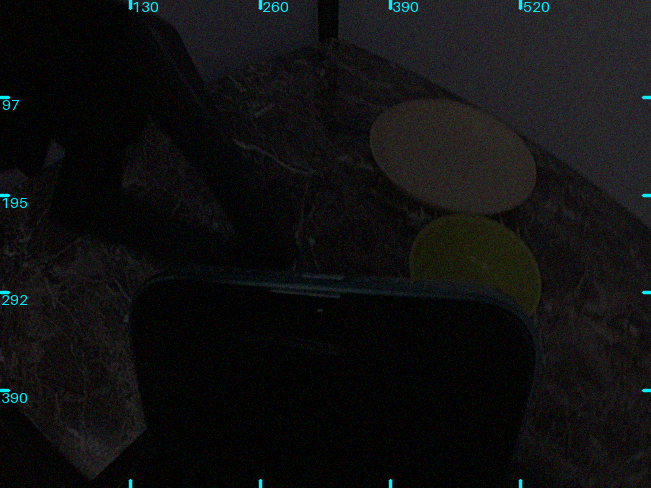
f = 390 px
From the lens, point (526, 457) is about 0.072 m away.
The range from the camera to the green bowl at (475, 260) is 0.337 m.
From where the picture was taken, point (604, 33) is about 0.345 m away.
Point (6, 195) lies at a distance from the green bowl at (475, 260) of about 0.589 m.
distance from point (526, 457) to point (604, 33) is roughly 0.500 m
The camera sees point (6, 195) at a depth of 0.419 m.
